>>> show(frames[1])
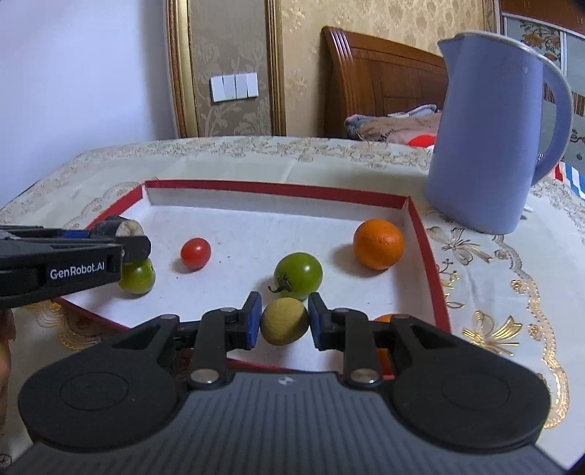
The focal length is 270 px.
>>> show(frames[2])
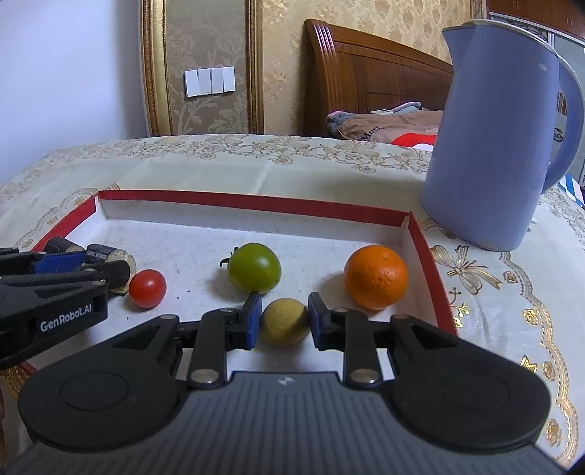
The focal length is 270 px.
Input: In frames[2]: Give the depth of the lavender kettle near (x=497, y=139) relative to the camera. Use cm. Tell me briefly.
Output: 18.7cm or so.
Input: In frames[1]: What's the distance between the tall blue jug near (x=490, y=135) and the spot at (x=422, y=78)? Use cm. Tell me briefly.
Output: Close to 140.2cm.
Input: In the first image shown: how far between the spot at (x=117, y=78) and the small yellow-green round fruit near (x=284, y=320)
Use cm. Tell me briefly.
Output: Straight line: 99.7cm.
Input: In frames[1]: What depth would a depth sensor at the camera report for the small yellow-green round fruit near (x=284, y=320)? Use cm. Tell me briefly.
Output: Close to 12.2cm.
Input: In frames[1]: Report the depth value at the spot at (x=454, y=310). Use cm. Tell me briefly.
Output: Its depth is about 18.1cm.
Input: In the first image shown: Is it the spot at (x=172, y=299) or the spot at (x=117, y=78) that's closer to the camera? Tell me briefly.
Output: The nearer one is the spot at (x=172, y=299).
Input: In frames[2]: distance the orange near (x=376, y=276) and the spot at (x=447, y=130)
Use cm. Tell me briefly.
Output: Roughly 20.1cm.
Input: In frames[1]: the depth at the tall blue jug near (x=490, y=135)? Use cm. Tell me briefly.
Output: Roughly 22.1cm from the viewpoint.
